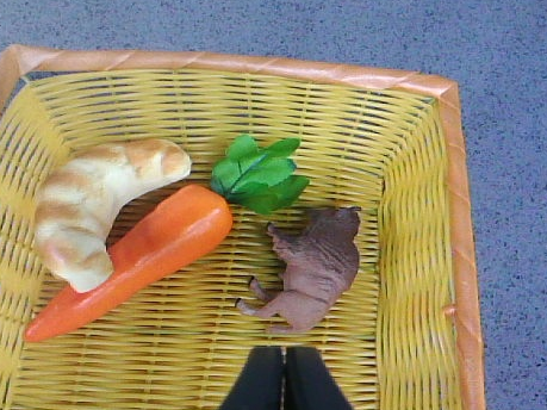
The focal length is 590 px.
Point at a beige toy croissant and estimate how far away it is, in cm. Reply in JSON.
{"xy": [81, 198], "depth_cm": 33.9}
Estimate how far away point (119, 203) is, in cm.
35.8
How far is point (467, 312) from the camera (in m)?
0.315
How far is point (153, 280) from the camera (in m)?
0.355
